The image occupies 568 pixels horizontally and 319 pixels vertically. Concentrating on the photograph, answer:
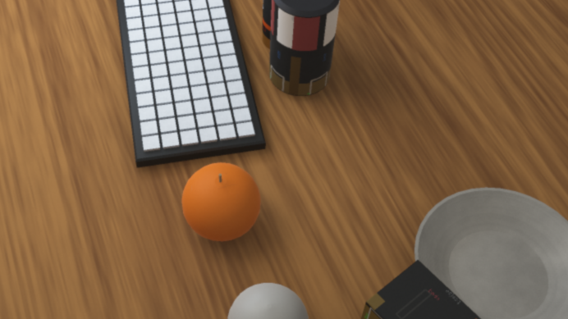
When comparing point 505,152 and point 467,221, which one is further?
point 505,152

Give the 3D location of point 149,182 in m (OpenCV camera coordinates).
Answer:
(-0.131, 0.023, 0.745)

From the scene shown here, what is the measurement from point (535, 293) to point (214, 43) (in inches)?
16.33

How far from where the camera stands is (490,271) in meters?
0.699

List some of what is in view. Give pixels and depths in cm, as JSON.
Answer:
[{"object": "plate", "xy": [510, 263], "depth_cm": 70.5}, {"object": "ball", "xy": [267, 318], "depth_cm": 59.6}, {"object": "keyboard", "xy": [180, 51], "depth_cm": 82.7}, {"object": "can", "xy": [303, 32], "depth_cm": 73.7}]

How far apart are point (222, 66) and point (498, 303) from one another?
0.367 m

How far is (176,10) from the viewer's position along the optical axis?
0.865m

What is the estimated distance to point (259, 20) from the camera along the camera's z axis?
88.5cm

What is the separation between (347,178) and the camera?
0.758m

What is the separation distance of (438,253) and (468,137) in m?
0.151

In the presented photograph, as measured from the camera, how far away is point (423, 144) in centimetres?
78.7

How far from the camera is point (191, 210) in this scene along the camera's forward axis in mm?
671

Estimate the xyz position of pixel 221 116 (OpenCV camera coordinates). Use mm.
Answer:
(-64, -44, 776)

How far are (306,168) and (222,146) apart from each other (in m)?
0.087

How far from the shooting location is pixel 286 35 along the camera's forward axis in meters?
0.748

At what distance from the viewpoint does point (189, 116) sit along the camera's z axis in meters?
0.774

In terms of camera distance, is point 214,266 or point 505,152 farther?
point 505,152
